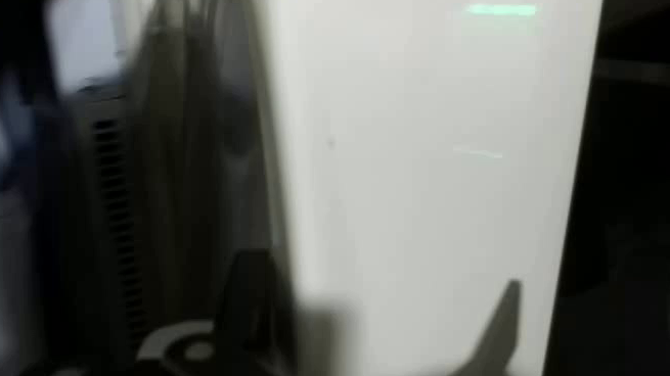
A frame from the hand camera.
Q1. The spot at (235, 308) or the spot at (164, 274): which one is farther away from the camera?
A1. The spot at (164, 274)

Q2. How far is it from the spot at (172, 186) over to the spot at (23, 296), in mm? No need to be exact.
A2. Approximately 244 mm

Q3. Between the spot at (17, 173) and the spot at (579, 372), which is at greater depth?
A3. The spot at (579, 372)

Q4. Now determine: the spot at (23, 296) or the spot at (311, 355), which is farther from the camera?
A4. The spot at (23, 296)

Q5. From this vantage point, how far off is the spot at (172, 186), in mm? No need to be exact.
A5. Approximately 562 mm

